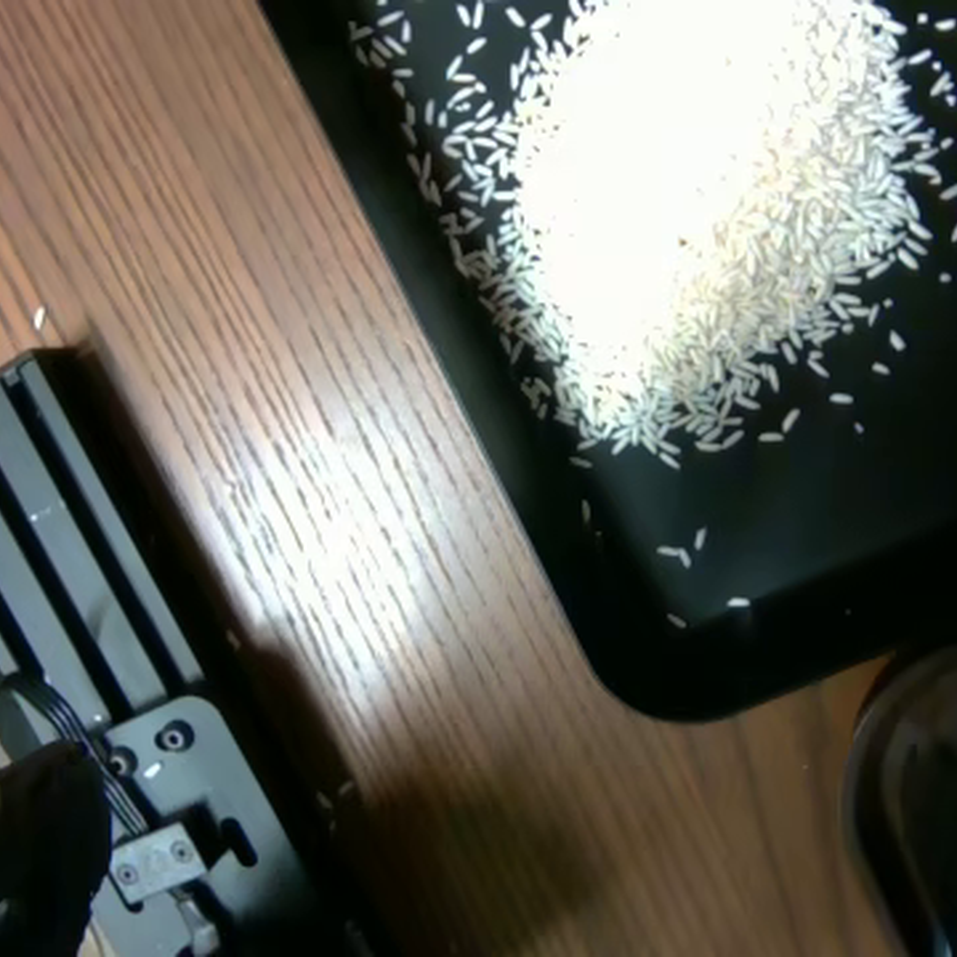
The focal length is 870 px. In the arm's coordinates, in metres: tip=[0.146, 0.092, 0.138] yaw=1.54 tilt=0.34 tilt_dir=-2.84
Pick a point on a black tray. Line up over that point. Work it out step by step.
Black tray: at (902, 532)
Going straight down, the gripper lands at: (550, 550)
Gap right in the image ≈ 0.092 m
Gap up in the image ≈ 0.002 m
Image right, in the arm's axes = (cos(yaw), sin(yaw)) = (cos(1.54), sin(1.54)) = (0.031, 1.000)
Image up, in the arm's axes = (-sin(yaw), cos(yaw)) = (-1.000, 0.031)
Move = gap right · image right + gap up · image up = 0.092 · (0.031, 1.000) + 0.002 · (-1.000, 0.031) = (0.001, 0.092) m
New position = tip + move = (0.146, 0.092) + (0.001, 0.092) = (0.147, 0.184) m
Length of the move = √(0.001² + 0.092²) = 0.092 m
Lined up before moving (within 0.02 m)? 0.092 ≥ 0.02, so no
